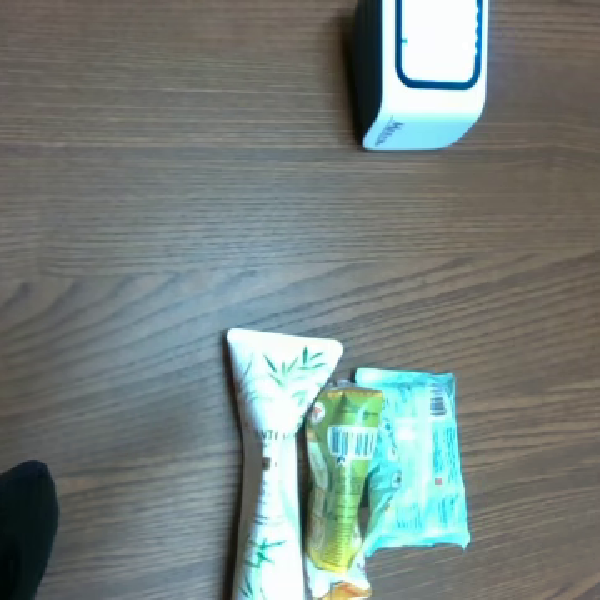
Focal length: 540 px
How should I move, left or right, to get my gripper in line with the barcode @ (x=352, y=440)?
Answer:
right
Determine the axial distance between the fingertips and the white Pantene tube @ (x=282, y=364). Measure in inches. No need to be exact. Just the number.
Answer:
9
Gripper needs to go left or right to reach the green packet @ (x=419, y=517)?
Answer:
right
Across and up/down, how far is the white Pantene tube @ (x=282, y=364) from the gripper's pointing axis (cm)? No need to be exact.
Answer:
left by 3 and down by 13
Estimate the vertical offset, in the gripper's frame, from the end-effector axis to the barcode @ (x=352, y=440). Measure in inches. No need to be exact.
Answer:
down by 6
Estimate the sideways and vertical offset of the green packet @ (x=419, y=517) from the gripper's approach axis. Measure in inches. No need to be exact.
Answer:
right by 2 and down by 9
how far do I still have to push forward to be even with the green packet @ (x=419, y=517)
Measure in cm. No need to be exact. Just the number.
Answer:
20
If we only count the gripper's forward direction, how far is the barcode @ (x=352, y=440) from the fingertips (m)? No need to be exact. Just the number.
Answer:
0.20
